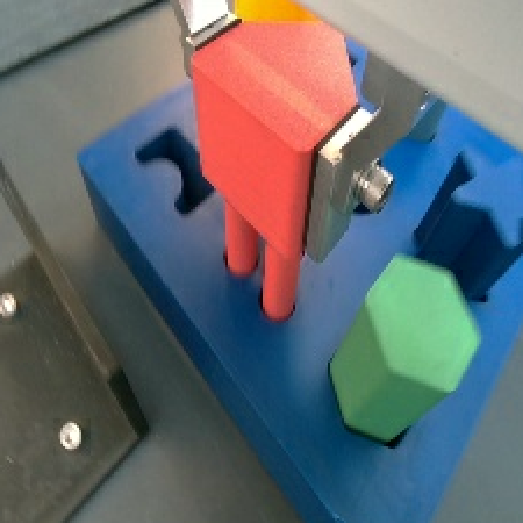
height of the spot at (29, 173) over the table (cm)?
roughly 0.0 cm
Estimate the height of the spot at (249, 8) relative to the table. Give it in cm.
roughly 9.5 cm
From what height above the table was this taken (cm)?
roughly 21.1 cm
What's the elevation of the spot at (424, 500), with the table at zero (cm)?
roughly 4.9 cm
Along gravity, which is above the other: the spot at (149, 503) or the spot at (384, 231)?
the spot at (384, 231)
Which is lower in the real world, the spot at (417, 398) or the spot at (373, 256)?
the spot at (373, 256)
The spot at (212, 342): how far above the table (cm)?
roughly 4.9 cm
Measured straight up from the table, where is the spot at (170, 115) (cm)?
roughly 4.9 cm
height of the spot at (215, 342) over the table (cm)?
roughly 4.9 cm
